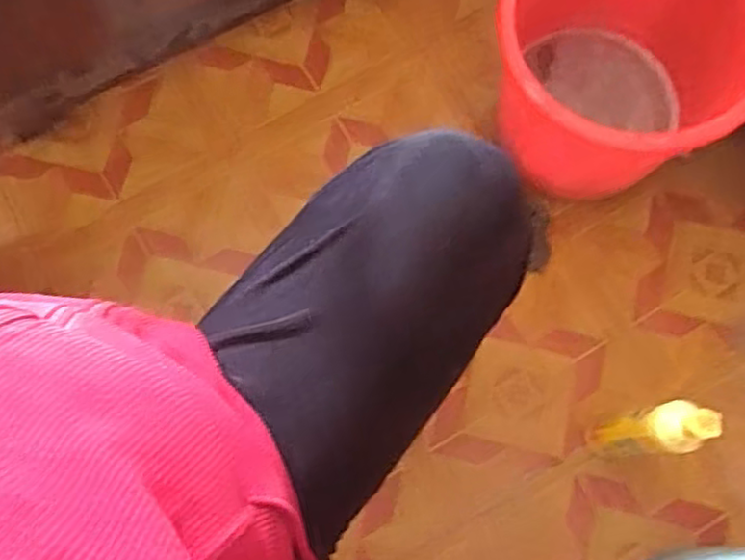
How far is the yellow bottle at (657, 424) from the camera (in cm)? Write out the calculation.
Edges: (595, 430), (723, 430)
Actual size ≈ 15.5 cm
Size in the image = 723 - 595 = 128 px
Focal length ≈ 680 px
Distance from the camera = focal length * actual size / size in the image = 680 * 15.5 / 128 = 82.3 cm
